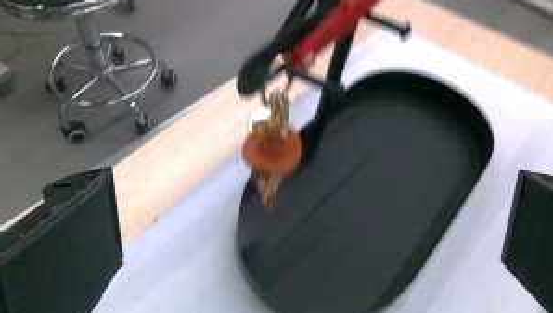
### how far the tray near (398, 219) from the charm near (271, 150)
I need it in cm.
17.6 cm

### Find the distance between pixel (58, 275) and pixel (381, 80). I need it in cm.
42.2 cm

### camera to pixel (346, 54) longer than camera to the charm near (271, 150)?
yes

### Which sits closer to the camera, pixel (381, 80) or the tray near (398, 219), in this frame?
the tray near (398, 219)

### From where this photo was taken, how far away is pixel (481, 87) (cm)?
48.2 cm

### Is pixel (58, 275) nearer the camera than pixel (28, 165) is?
yes

